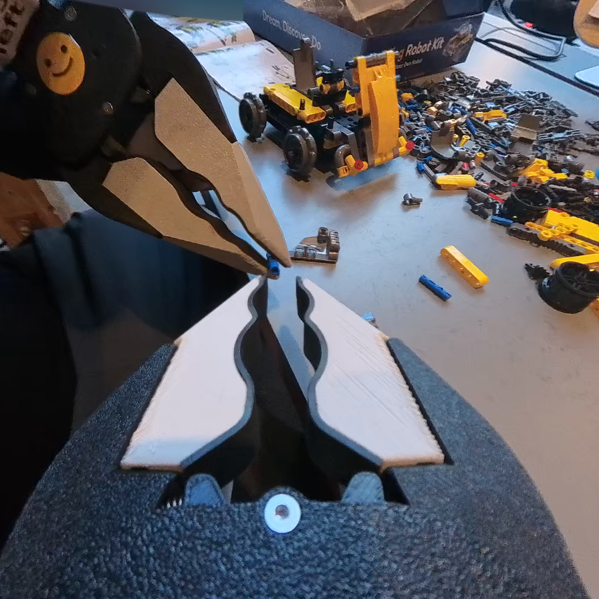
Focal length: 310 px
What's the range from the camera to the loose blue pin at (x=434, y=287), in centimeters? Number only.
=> 22.3
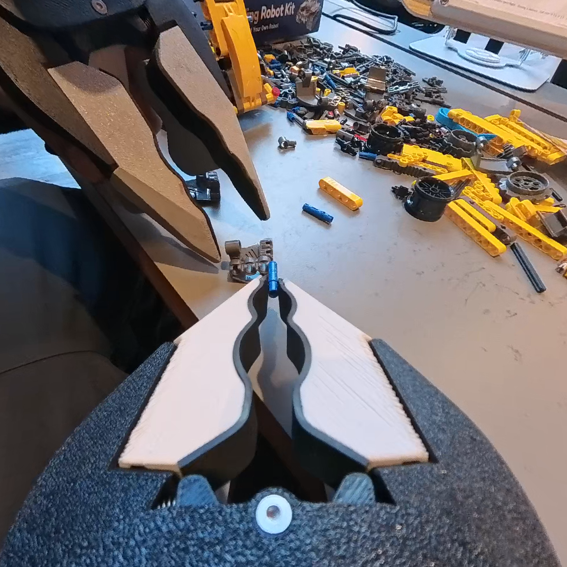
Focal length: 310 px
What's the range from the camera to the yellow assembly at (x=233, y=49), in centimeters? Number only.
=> 26.7
